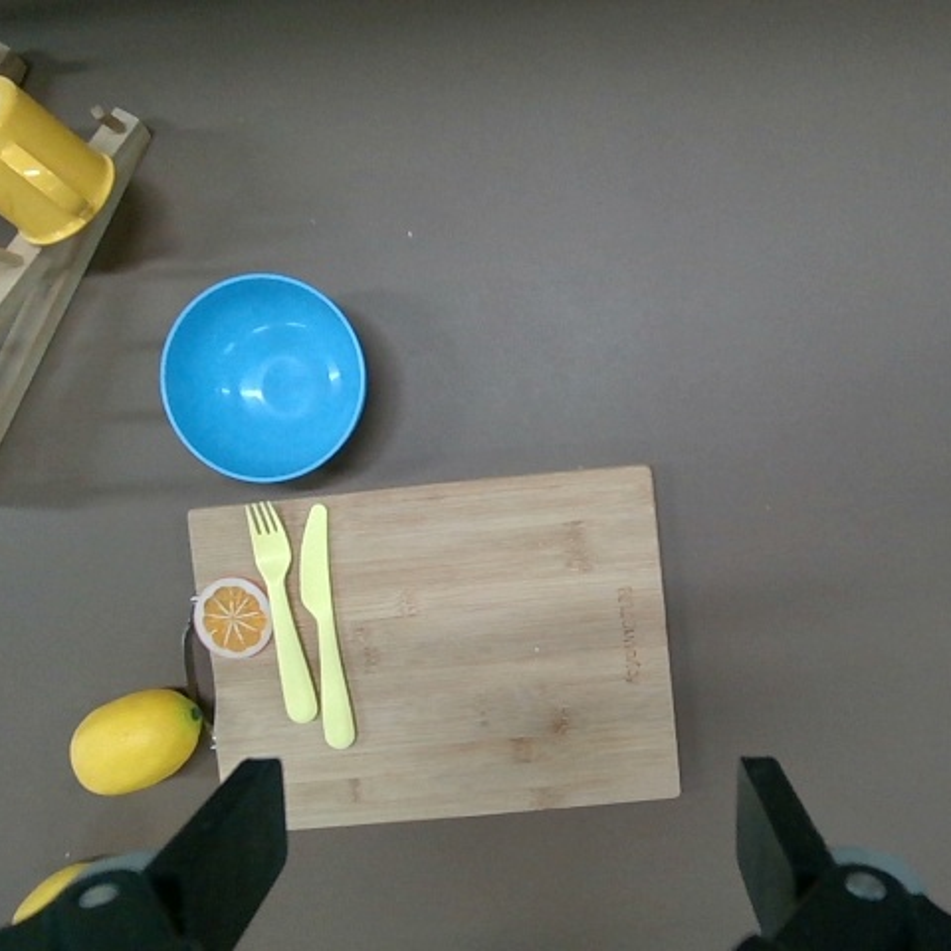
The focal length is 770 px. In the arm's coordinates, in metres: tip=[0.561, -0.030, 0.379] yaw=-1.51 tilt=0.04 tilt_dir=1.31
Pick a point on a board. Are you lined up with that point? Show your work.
Board: at (500, 603)
Going straight down, the gripper lands at: (566, 532)
Offset right in the picture: about -0.047 m
Offset up in the picture: about -0.049 m
Picture right, in the arm's axes = (cos(yaw), sin(yaw)) = (cos(-1.51), sin(-1.51)) = (0.061, -0.998)
Picture up, in the arm's axes = (-sin(yaw), cos(yaw)) = (0.998, 0.061)
Move = offset right * picture right + offset up * picture up = -0.047 * (0.061, -0.998) + (-0.049) * (0.998, 0.061) = (-0.052, 0.044) m
Goal = tip + move = (0.561, -0.030) + (-0.052, 0.044) = (0.509, 0.014) m
Distance to move = sqrt((-0.052)^2 + 0.044^2) = 0.068 m
Lined up (within 0.02 m)? 0.068 >= 0.02, so no
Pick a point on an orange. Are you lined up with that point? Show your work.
Orange: at (230, 609)
Going straight down, the gripper lands at: (566, 532)
Offset right in the picture: about -0.237 m
Offset up in the picture: about -0.051 m
Picture right, in the arm's axes = (cos(yaw), sin(yaw)) = (cos(-1.51), sin(-1.51)) = (0.061, -0.998)
Picture up, in the arm's axes = (-sin(yaw), cos(yaw)) = (0.998, 0.061)
Move = offset right * picture right + offset up * picture up = -0.237 * (0.061, -0.998) + (-0.051) * (0.998, 0.061) = (-0.065, 0.233) m
Goal = tip + move = (0.561, -0.030) + (-0.065, 0.233) = (0.496, 0.203) m
Distance to move = sqrt((-0.065)^2 + 0.233^2) = 0.242 m
Lined up (within 0.02 m)? 0.242 >= 0.02, so no
